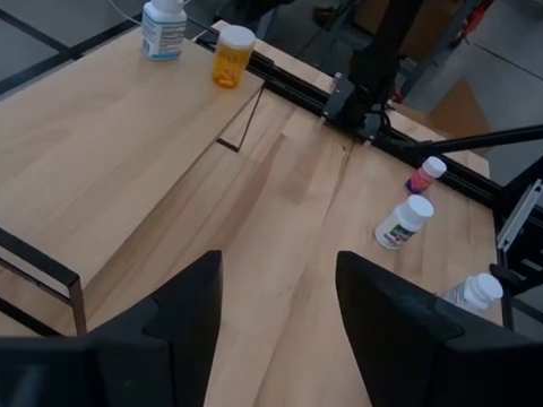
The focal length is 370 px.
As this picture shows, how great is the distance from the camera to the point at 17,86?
175.8 cm

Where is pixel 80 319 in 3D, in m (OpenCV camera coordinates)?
(-0.161, 0.098, 0.298)

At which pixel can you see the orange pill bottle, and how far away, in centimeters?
(231, 57), 45.3 centimeters

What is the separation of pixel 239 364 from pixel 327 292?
0.171m

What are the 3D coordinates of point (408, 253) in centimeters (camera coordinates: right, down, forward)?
(23.5, 8.6, 64.0)

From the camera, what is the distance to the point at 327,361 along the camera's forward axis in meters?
0.470

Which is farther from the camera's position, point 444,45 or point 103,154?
point 444,45

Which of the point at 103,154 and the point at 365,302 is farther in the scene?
the point at 103,154

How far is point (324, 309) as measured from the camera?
0.515 metres

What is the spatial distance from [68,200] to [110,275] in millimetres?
153

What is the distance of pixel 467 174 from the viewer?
830 millimetres

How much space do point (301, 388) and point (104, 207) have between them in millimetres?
309

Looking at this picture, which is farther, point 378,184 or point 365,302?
point 378,184

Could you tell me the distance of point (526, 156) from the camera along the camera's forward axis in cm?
266.7

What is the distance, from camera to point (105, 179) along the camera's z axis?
0.342 metres

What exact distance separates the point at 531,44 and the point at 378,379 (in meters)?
6.064

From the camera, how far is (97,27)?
2276 mm

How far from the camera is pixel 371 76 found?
703 millimetres
